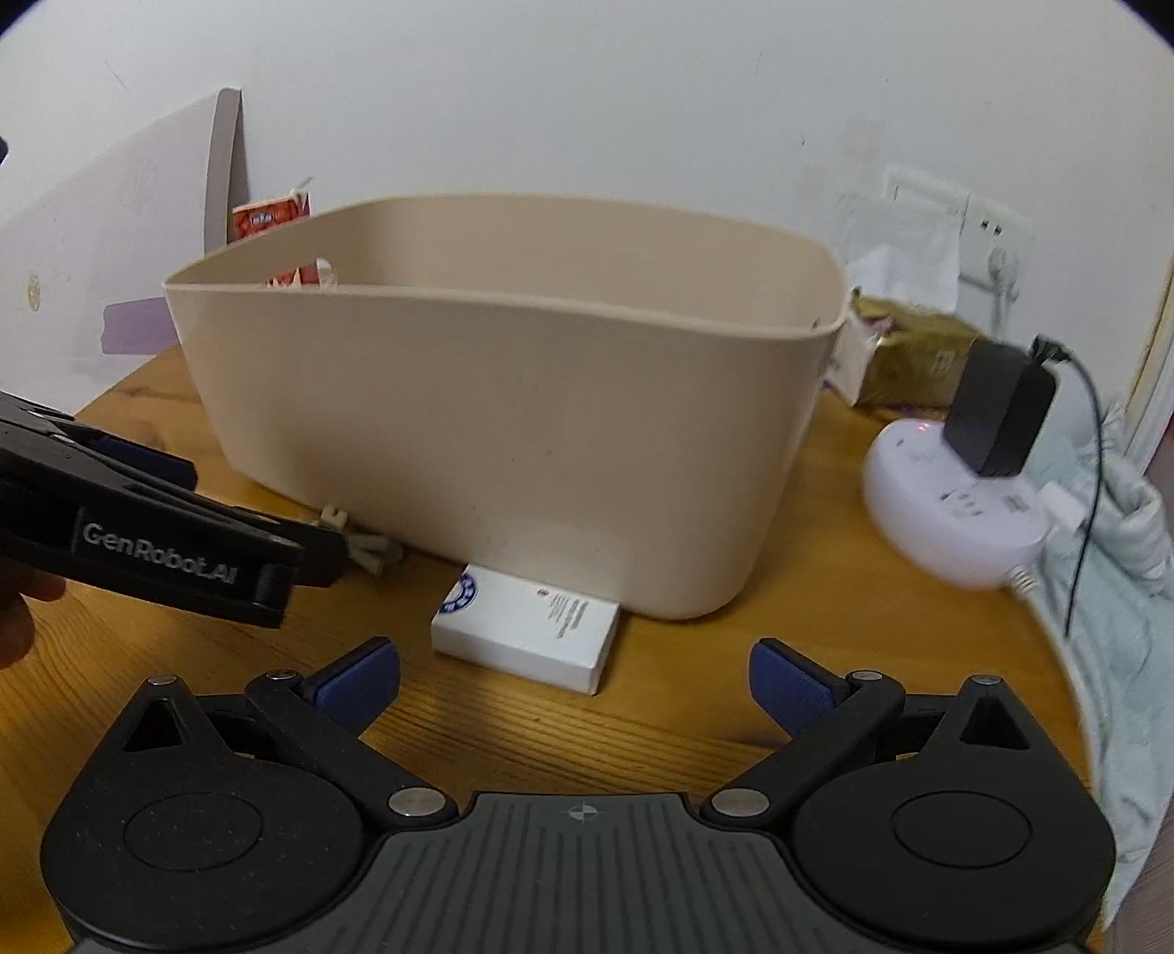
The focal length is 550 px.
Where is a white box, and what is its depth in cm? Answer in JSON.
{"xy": [523, 627], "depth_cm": 18.1}
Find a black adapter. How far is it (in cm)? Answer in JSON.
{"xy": [1004, 395], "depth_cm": 20.9}
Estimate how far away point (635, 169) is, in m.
0.463
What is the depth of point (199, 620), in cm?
18.9
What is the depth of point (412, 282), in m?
0.348
